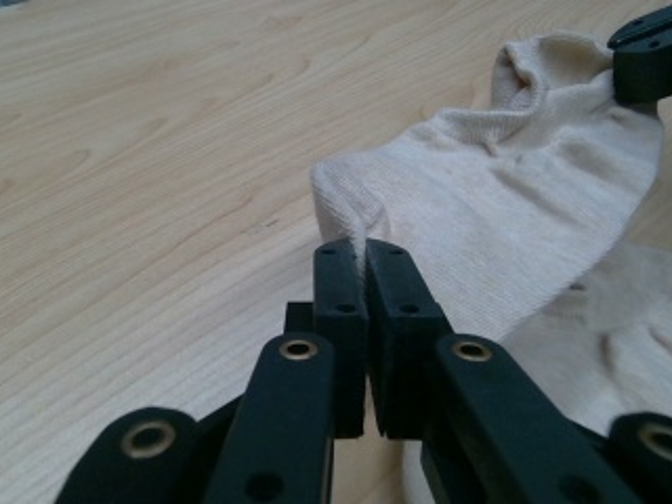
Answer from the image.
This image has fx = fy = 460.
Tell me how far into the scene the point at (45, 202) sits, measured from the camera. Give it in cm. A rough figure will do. around 23 centimeters
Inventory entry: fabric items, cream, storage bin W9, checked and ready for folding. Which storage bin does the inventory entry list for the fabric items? The entry lists storage bin W9.
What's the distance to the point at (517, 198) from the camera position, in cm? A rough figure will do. around 15 centimeters
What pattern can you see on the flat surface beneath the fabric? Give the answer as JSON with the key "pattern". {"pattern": "wood grain"}
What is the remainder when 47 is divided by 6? 5
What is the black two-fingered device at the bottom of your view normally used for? Gripping and holding objects
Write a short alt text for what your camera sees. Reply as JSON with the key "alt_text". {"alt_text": "Black gripper fingers pinching a pale fabric item above a light wooden surface"}
